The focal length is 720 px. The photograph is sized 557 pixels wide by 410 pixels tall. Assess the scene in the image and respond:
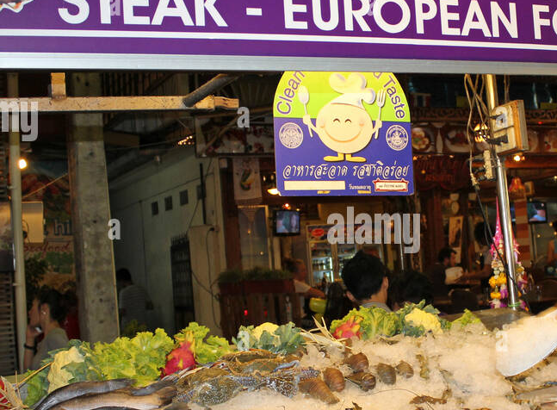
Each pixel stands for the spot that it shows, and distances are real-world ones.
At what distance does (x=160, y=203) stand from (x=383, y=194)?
537 inches

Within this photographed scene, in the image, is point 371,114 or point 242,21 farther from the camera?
point 371,114

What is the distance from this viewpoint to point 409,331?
455 cm

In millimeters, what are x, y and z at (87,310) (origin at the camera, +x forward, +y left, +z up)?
(7417, 1875, -1059)

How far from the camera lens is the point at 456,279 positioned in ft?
41.0

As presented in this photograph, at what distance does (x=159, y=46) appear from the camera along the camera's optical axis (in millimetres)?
2378

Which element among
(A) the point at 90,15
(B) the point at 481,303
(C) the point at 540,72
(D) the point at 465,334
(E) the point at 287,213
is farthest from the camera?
(E) the point at 287,213

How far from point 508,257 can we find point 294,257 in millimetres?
10254

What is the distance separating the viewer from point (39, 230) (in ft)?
45.7

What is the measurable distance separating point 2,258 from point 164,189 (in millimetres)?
9354

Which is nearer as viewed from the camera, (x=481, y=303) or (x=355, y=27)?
(x=355, y=27)

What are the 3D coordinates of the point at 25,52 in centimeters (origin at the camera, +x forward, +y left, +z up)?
(227, 73, 44)

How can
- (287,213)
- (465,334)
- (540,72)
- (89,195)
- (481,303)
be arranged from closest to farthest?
(540,72), (465,334), (89,195), (481,303), (287,213)

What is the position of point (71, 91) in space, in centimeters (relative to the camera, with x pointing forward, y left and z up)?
(1032, 273, 149)

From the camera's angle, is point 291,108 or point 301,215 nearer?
point 291,108

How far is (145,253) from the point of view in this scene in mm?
19551

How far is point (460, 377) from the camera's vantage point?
387 cm

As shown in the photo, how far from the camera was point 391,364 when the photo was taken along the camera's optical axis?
4030 mm

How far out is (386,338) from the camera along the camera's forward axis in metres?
4.45

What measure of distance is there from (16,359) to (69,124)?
11.7ft

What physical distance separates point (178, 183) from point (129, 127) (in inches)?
67.9

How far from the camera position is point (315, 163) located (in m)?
4.92

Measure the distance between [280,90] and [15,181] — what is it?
5288 millimetres
